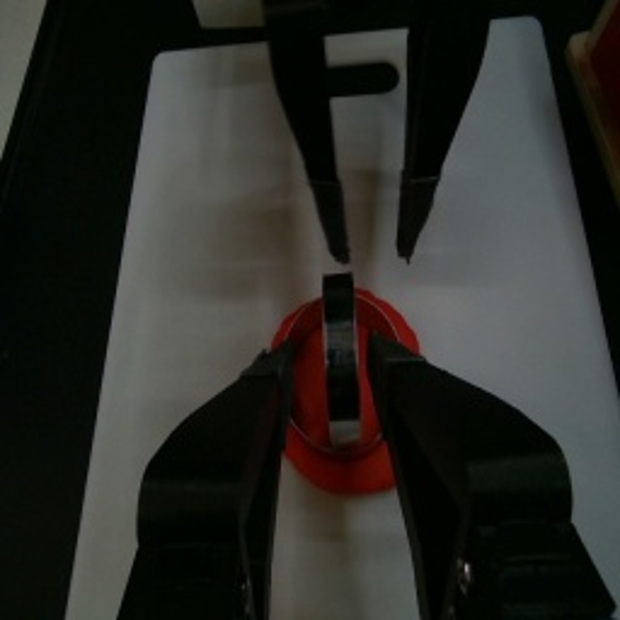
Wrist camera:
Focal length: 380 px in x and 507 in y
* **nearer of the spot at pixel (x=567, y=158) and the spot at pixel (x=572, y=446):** the spot at pixel (x=572, y=446)
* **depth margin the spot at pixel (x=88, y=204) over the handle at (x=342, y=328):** 0.138 m
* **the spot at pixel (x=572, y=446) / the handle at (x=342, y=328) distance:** 0.146 m
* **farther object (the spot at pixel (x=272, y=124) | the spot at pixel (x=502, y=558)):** the spot at pixel (x=272, y=124)
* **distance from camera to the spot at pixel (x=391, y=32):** 0.276 m
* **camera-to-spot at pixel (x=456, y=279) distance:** 0.217 m
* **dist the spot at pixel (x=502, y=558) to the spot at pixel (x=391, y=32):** 0.281 m
